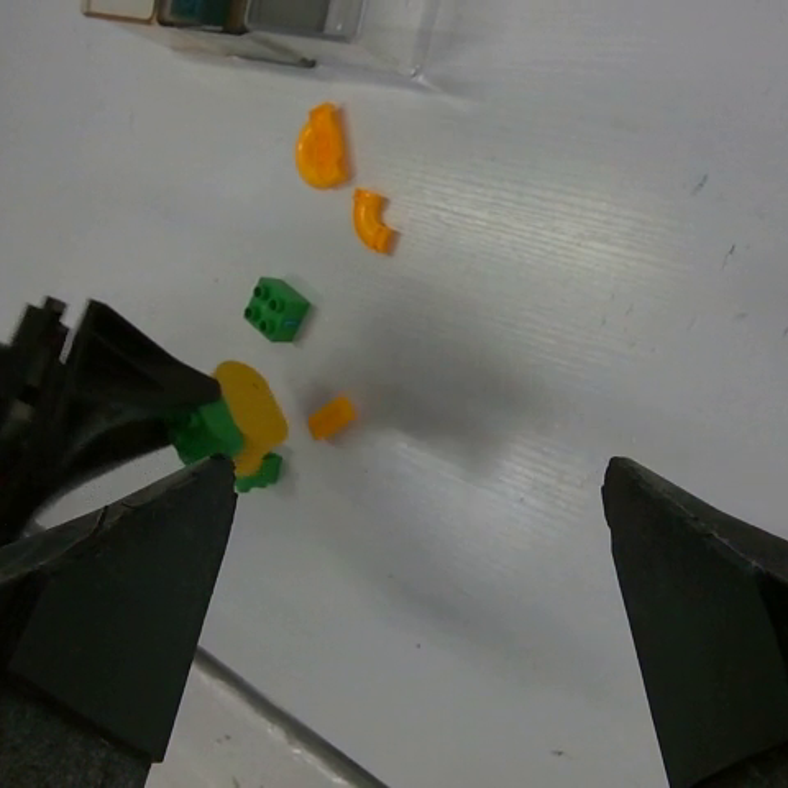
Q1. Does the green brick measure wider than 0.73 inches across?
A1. yes

